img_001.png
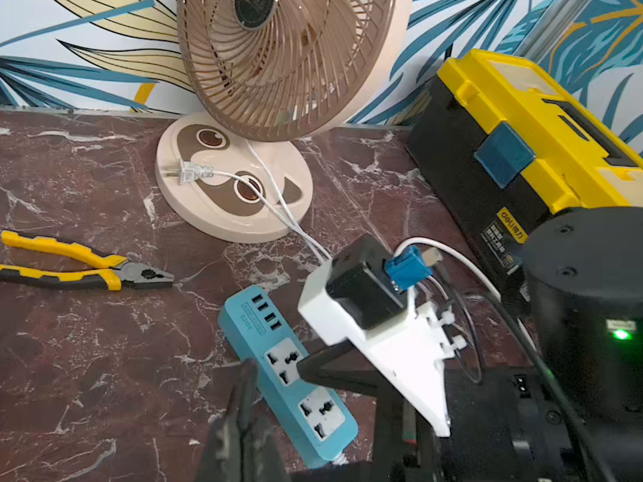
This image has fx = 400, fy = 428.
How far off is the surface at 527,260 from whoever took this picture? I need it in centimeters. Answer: 19.7 cm.
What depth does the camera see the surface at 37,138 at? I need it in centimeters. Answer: 43.4 cm.
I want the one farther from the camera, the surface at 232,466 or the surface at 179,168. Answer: The surface at 179,168.
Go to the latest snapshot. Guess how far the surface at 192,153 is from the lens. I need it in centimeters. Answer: 49.5 cm.
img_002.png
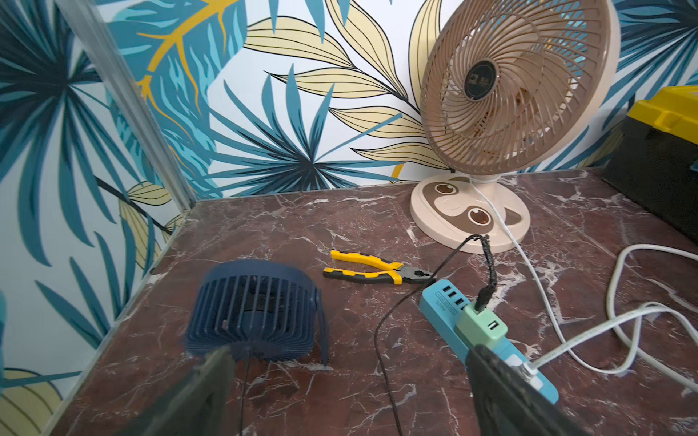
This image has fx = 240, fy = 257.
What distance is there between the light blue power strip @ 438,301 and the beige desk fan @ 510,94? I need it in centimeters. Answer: 26.5 cm.
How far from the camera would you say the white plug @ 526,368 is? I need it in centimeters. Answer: 26.3 cm.
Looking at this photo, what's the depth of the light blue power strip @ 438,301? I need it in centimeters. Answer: 32.8 cm.
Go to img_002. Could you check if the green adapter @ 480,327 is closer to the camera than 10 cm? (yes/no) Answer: No.
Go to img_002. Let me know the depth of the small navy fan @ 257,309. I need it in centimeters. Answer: 22.8 cm.
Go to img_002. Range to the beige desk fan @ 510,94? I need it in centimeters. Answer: 30.8 cm.
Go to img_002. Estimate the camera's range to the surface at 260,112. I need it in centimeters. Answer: 50.4 cm.
